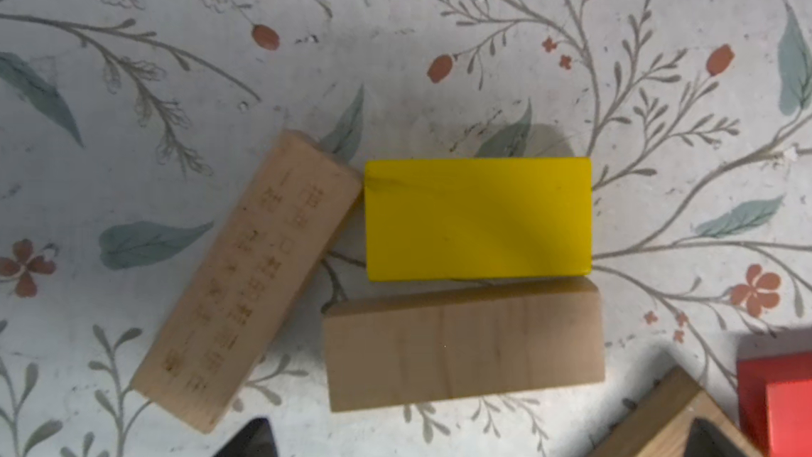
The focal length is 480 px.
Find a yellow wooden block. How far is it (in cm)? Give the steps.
Pixel: (457, 217)
Edges: (366, 221), (591, 216)
Size in the image = √((591 - 366)² + (221 - 216)²) = 225 px
Physical size ≈ 5.9 cm
Distance from the camera = focal length · physical size / size in the image = 480 · 5.9 / 225 = 12.6 cm
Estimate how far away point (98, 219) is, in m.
0.13
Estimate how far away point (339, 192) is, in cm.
12.3
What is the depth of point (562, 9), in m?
0.14
